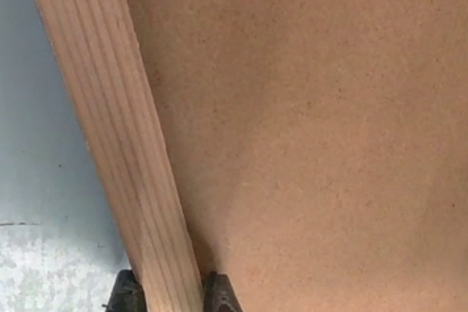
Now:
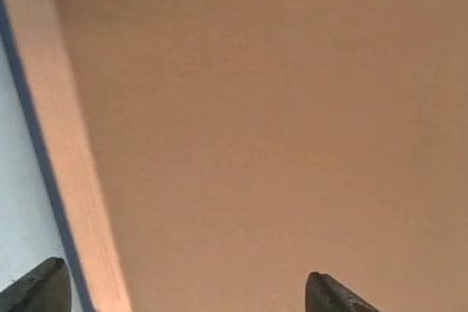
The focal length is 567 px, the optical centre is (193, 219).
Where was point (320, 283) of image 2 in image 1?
on the gripper
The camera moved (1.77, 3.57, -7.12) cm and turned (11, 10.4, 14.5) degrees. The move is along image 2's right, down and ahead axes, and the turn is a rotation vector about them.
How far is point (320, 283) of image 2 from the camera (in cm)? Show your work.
Same point in image 1: it moves with the camera, so can't triangulate
Estimated depth ≈ 13.6 cm
